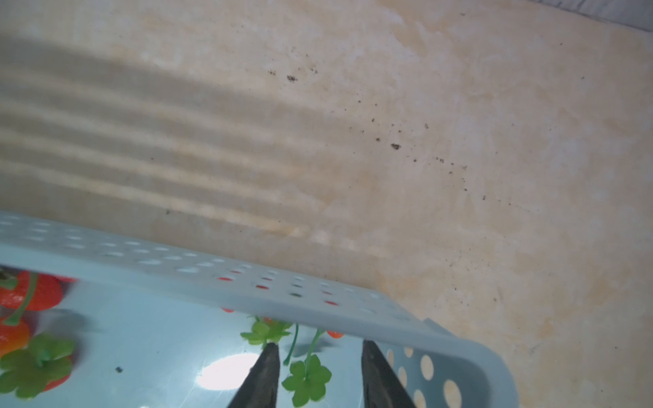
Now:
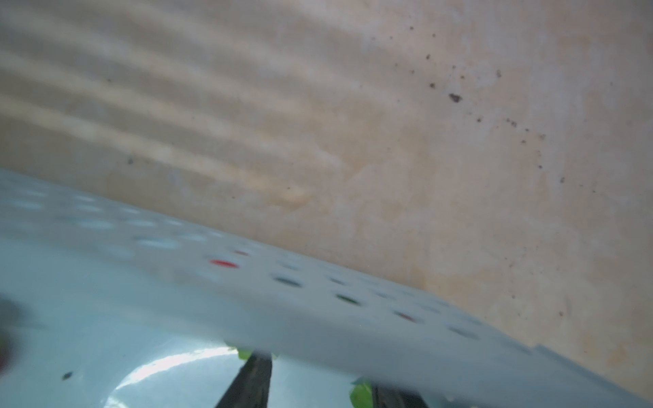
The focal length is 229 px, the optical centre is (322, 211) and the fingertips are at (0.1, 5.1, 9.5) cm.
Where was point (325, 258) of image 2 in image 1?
[308, 270]
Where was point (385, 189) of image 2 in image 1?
[349, 216]
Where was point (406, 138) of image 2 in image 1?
[362, 178]
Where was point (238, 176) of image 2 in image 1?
[243, 216]
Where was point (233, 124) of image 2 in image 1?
[238, 181]
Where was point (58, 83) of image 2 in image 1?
[118, 164]
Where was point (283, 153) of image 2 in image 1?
[273, 197]
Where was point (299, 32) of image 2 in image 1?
[279, 113]
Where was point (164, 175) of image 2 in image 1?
[191, 220]
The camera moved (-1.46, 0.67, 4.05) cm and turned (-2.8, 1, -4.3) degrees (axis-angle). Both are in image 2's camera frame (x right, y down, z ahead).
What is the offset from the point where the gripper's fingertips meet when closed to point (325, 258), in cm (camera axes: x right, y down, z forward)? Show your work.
Match in image 1: (308, 270)
Lens distortion: small
Without the rotation = (308, 270) rotated by (2.8, -1, 4.3) degrees = (300, 257)
Disparity in x = 300 - 325 = -25 px
Pixels from centre = 300 - 322 = -22 px
Depth = (focal length × move right - pixels from centre × move ahead) / disparity = (229 × (-1.46) - (-22) × 4.05) / (-25) = (-334.34 - (-89.1)) / (-25) = -245.24 / (-25) = 9.8 cm
Right of the camera = (x - centre x) × depth / focal length = (325 - 322) × 9.8 / 229 = 0.1 cm
Down from the camera = (y - centre y) × depth / focal length = (258 - 211) × 9.8 / 229 = 2.0 cm
Offset = (right, down, depth) - fingertips = (0.1, 2.0, 9.8) - (0.1, 5.1, 9.5) = (0.0, -3.1, 0.3) cm
Would the fingertips close on that exact spot? no
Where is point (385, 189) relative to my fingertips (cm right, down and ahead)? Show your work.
Match in image 1: (349, 216)
Lens distortion: small
Without the rotation = (349, 216) rotated by (2.8, -1, 4.3) degrees = (345, 207)
Disparity in x = 345 - 385 = -40 px
Pixels from centre = 345 - 322 = 23 px
Depth = (focal length × move right - pixels from centre × move ahead) / disparity = (229 × (-1.46) - 23 × 4.05) / (-40) = (-334.34 - 93.15) / (-40) = -427.49 / (-40) = 10.7 cm
Right of the camera = (x - centre x) × depth / focal length = (385 - 322) × 10.7 / 229 = 2.9 cm
Down from the camera = (y - centre y) × depth / focal length = (189 - 211) × 10.7 / 229 = -1.0 cm
Offset = (right, down, depth) - fingertips = (2.9, -1.0, 10.7) - (0.1, 5.1, 9.5) = (2.8, -6.1, 1.2) cm
Would the fingertips close on that exact spot? no
